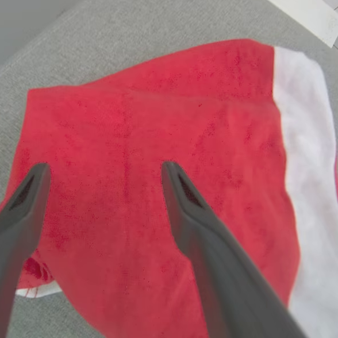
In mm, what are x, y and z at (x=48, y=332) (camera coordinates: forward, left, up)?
(162, 72, -100)

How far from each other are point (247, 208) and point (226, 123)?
53mm

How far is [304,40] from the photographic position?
1.060ft

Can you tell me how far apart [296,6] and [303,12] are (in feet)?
0.06

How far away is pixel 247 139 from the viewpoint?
0.608ft

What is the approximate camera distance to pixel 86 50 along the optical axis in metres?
0.19

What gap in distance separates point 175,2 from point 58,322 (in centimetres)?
26.9

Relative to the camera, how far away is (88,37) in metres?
0.19

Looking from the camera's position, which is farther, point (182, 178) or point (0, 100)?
point (0, 100)

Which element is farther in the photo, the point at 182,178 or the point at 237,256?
the point at 182,178

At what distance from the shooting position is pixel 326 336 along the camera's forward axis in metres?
0.16

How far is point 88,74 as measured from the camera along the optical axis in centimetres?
19.9

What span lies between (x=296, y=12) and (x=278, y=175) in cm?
61.2

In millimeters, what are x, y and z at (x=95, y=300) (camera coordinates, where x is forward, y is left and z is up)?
(137, 36, -65)

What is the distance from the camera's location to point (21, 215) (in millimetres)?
73

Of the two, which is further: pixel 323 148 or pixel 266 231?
pixel 323 148

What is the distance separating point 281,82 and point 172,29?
0.10m

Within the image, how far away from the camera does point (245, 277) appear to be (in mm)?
73

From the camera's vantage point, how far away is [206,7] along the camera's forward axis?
0.894 feet

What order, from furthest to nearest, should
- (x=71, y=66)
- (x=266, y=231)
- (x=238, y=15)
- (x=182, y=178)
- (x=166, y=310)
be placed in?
(x=238, y=15) > (x=71, y=66) > (x=266, y=231) > (x=166, y=310) > (x=182, y=178)

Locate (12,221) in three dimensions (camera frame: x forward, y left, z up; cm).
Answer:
(7.1, 4.3, -1.5)

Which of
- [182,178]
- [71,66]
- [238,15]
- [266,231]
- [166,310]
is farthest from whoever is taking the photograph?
[238,15]

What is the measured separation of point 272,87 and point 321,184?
0.07 metres
